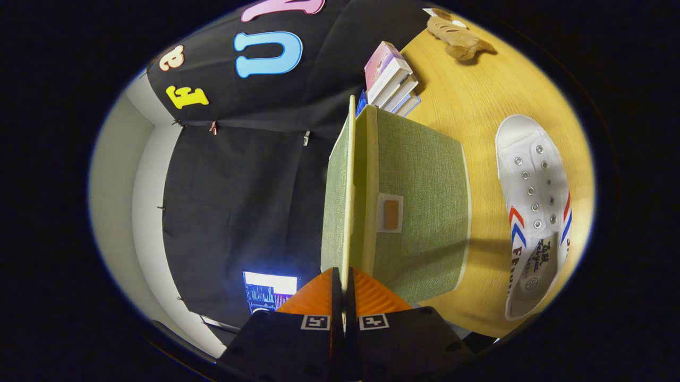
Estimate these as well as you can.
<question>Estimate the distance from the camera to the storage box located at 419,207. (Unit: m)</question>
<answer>around 0.175 m</answer>
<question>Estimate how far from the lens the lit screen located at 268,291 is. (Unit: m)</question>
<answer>around 0.830 m</answer>
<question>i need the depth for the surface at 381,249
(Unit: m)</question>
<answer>around 0.155 m</answer>
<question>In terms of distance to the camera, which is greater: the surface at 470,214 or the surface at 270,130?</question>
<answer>the surface at 270,130</answer>
